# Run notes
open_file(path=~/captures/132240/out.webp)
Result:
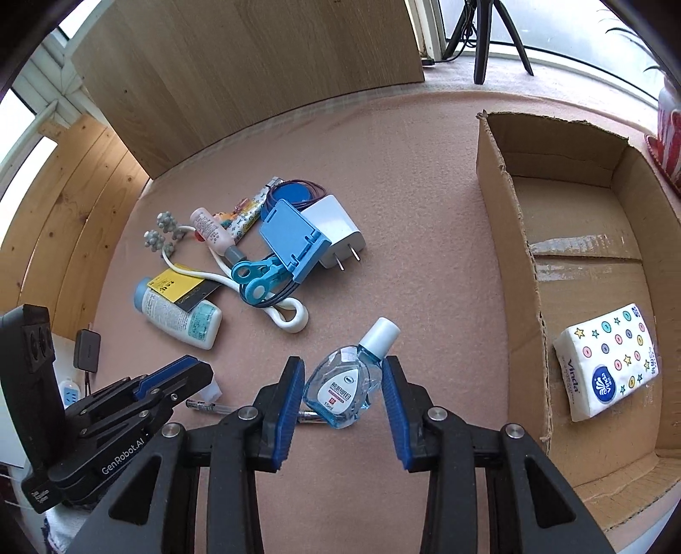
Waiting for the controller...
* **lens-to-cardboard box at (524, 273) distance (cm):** 10.2
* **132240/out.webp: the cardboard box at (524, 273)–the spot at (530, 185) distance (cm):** 12.2
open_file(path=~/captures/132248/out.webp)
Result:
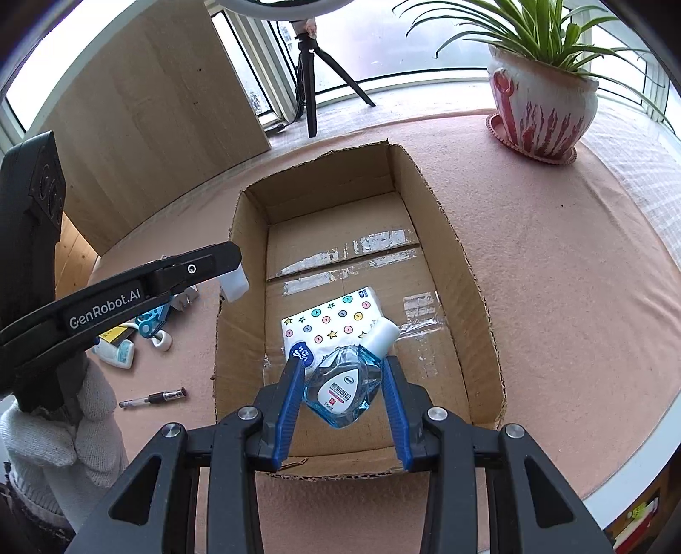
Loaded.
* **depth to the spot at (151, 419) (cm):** 22.2
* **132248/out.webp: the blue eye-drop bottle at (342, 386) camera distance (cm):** 11.2
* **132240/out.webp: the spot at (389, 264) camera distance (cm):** 18.3
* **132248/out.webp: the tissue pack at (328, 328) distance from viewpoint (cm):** 18.0
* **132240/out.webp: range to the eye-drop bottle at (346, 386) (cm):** 10.7
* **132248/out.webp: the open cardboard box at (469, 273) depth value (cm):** 14.3
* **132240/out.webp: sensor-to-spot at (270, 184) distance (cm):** 24.3
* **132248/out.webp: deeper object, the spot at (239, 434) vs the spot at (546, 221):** spot at (546, 221)
